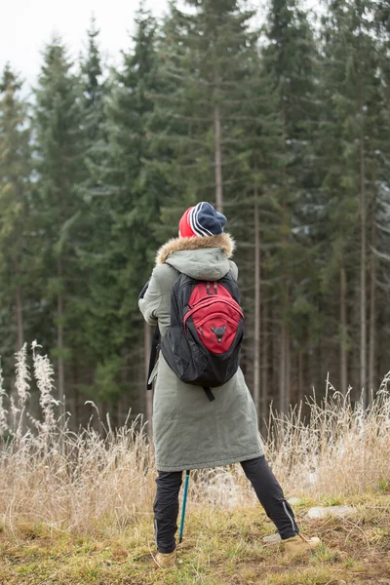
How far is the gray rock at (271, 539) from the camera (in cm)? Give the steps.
Edge pixels: (262, 542), (280, 538)
Actual span ≈ 11.1 cm
Span in the image = √((280 − 262)² + (542 − 538)²) = 18 px
Focal length ≈ 610 px
Distance from the camera = focal length × actual span / span in the image = 610 × 11.1 / 18 = 376.2 cm
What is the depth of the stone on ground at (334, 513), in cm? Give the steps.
Edge pixels: (307, 513), (356, 511)
Actual span ≈ 32.4 cm
Span in the image = √((356 − 307)² + (513 − 511)²) = 49 px
Distance from the camera = focal length × actual span / span in the image = 610 × 32.4 / 49 = 403.3 cm
